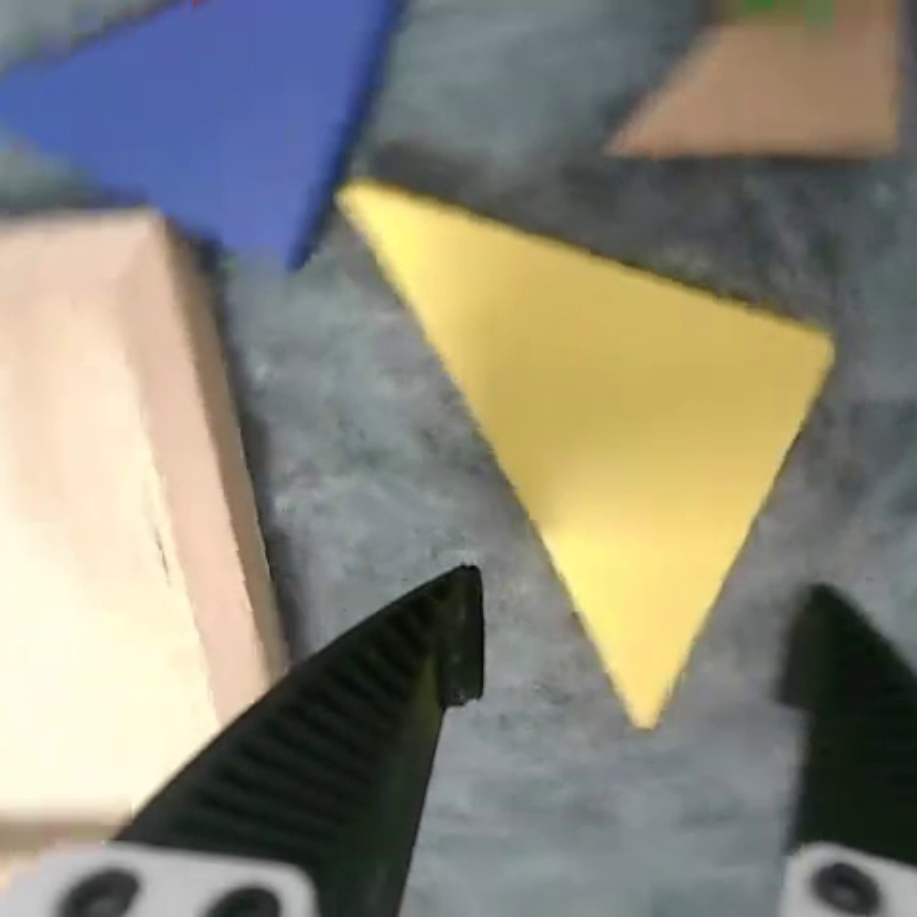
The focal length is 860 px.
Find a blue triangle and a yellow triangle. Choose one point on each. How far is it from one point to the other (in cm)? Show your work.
Blue triangle: pixel (203, 107), depth ≈ 10.9 cm
Yellow triangle: pixel (627, 419), depth ≈ 12.4 cm
Difference in the image plane ≈ 6.7 cm
Depth difference = 12.4 − 10.9 = 1.5 cm
Straight-line distance = √(difference in the image plane² + depth difference²) = √(6.7² + 1.5²) = 6.9 cm
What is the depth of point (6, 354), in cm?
13.0
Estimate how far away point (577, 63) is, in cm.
11.4
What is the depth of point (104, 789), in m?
0.158
